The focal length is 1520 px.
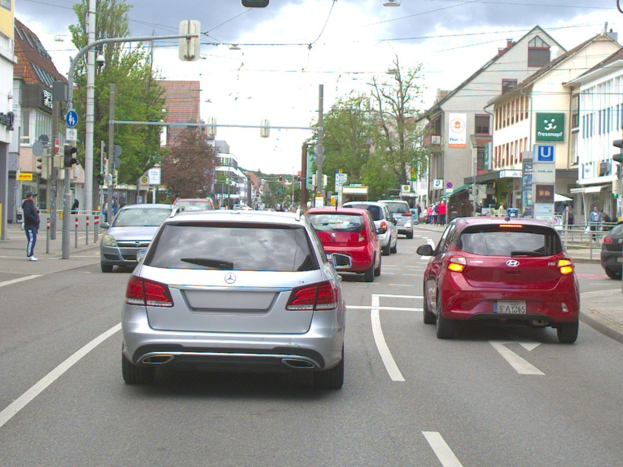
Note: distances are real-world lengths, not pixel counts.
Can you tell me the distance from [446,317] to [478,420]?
29.5 ft

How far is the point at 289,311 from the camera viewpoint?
11.4 meters

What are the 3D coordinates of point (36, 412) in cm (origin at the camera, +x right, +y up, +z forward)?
(-198, -128, 1095)

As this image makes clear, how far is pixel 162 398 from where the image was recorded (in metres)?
11.9

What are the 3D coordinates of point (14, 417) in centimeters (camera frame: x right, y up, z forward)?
(-210, -129, 1073)

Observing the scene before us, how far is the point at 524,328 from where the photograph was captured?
1772cm

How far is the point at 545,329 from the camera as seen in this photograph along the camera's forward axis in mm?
17765

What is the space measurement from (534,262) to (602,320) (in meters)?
3.99

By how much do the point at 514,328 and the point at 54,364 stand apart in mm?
5830

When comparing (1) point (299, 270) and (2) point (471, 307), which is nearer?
(1) point (299, 270)

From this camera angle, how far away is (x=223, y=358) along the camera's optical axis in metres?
11.3

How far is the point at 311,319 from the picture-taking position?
37.5 ft

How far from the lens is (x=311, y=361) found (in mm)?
11275

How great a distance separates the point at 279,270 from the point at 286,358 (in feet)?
2.18

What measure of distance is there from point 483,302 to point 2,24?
3459 centimetres

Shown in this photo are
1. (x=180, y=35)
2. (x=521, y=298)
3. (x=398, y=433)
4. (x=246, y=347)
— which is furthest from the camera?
(x=180, y=35)

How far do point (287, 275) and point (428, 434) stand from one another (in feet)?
5.81

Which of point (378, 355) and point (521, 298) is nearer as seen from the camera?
point (378, 355)

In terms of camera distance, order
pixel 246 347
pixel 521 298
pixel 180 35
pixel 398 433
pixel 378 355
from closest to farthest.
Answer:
pixel 398 433
pixel 246 347
pixel 378 355
pixel 521 298
pixel 180 35

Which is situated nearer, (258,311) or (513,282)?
(258,311)

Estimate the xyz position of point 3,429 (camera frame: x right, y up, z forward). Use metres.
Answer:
(-2.06, -1.30, 10.19)

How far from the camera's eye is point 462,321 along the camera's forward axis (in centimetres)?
1779

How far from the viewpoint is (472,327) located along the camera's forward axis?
696 inches
